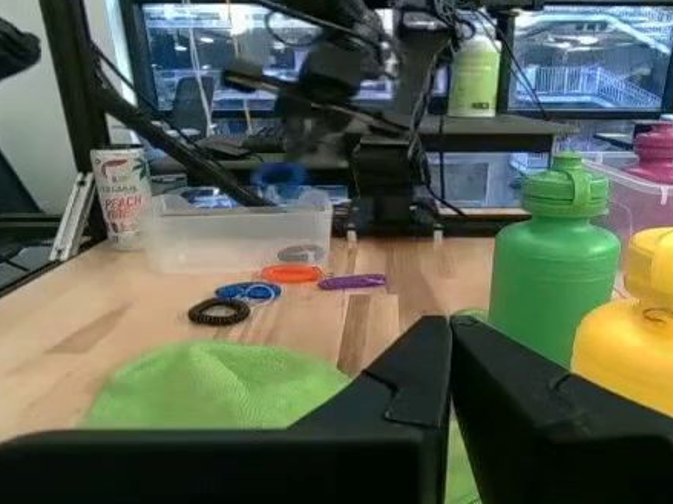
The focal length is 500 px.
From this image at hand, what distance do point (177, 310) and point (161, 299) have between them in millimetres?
33

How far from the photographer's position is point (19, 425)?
343 millimetres

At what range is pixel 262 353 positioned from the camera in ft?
1.166

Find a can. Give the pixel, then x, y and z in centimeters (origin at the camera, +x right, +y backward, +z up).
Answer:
(120, 198), at (-27.0, -66.0, 6.7)

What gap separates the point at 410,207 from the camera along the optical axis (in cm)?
69.1

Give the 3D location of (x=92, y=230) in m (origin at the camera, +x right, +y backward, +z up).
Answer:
(-0.327, -0.710, 0.029)

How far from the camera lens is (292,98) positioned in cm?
53.2

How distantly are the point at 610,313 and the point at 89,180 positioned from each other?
66.9 cm

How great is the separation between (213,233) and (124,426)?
1.058 ft

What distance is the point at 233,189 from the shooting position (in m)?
0.693

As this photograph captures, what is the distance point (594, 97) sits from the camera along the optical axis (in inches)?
78.67

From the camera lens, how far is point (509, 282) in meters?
0.299

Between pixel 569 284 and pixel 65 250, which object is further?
pixel 65 250

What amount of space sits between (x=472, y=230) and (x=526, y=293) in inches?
16.47

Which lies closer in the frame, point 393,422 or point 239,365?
point 393,422

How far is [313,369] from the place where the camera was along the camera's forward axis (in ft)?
1.108

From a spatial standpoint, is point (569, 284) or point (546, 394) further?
point (569, 284)

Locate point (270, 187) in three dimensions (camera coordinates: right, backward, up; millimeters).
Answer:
(-89, -707, 89)
